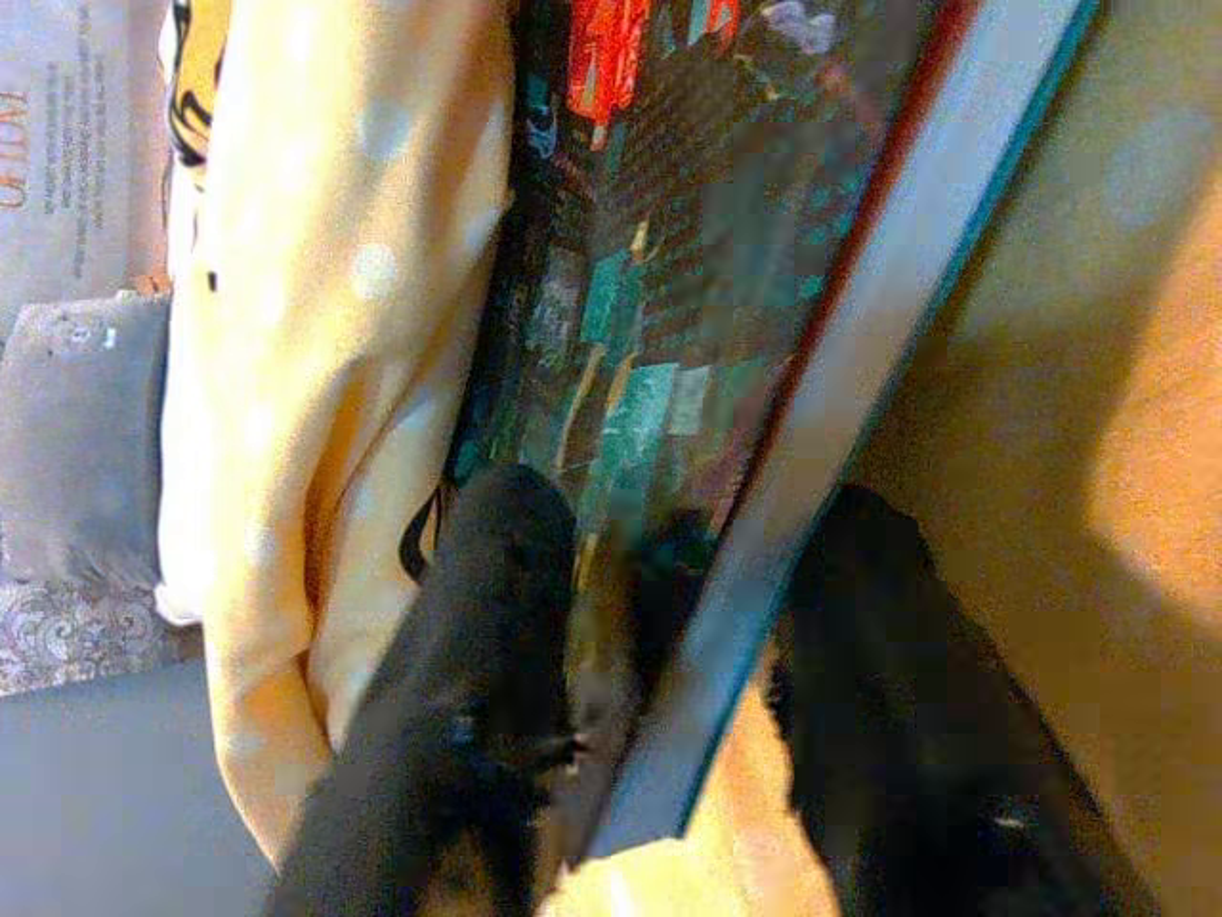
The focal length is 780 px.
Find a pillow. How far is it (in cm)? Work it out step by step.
Position in the image: (83, 363)
Edges: (76, 583), (85, 303)
Span in the image = sqrt((85 - 76)**2 + (583 - 303)**2) = 280 px
Actual span ~ 38.2 cm
Depth = focal length * actual span / span in the image = 780 * 38.2 / 280 = 106.4 cm
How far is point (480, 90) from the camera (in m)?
0.166
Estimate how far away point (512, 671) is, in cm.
6.6
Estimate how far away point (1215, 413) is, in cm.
7.1
